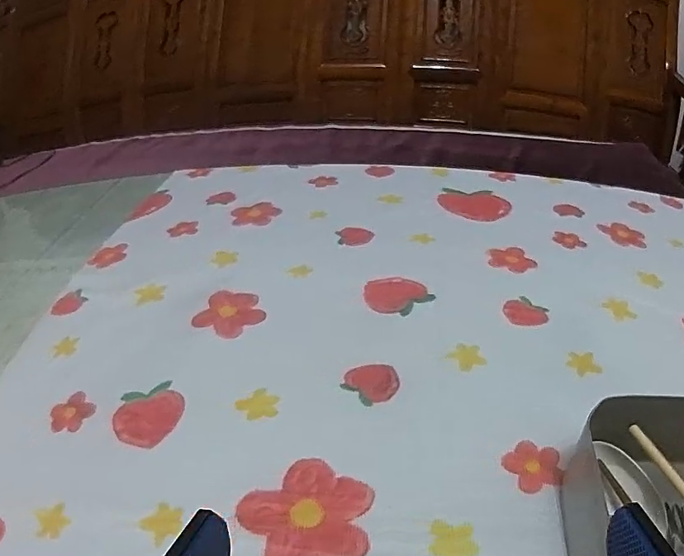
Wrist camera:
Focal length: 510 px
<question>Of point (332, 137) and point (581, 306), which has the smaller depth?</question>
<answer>point (581, 306)</answer>
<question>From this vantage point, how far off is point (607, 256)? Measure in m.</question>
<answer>0.437 metres</answer>
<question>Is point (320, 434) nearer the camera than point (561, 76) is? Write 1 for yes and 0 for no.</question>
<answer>1</answer>
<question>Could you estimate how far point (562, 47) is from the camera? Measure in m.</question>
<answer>1.087 metres</answer>
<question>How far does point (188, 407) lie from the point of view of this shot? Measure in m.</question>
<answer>0.298 metres</answer>
